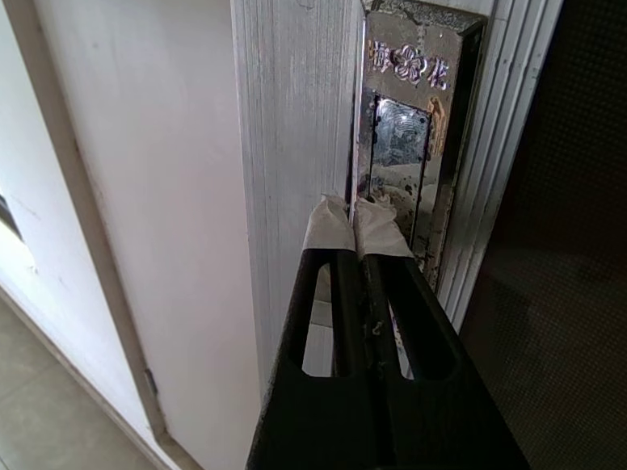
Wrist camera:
What is the depth value of pixel (109, 429) (m)? Number only.
1.54
Is pixel (5, 397) in front of pixel (229, 273), as seen from the camera?
no
In the actual world, pixel (136, 139) is how far from pixel (108, 430) (m)? Number only.
1.22
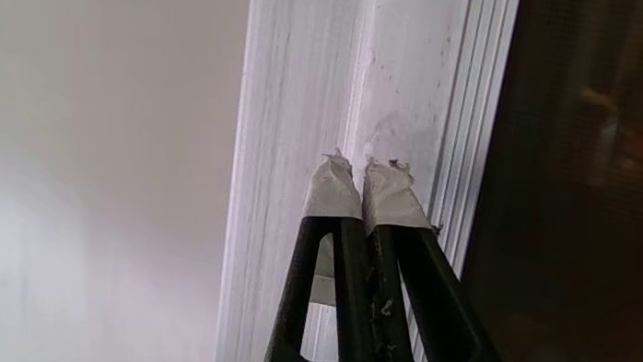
What is the depth value of pixel (148, 214) (m)? Number only.
0.52
Is pixel (149, 58) in front of pixel (49, 357), as seen from the camera?
yes
In the actual world, pixel (46, 219) is how far from pixel (102, 169) (m)? Number only.
0.11
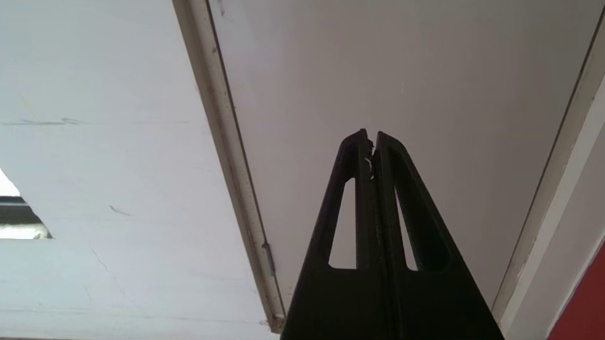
What is the depth value of pixel (131, 6) (m)? Number only.
0.54
Is pixel (106, 309) in front of pixel (516, 185), as seen from the camera?
no
In the actual world, pixel (131, 6) is how far from pixel (126, 61) (m)? Number only.
0.08
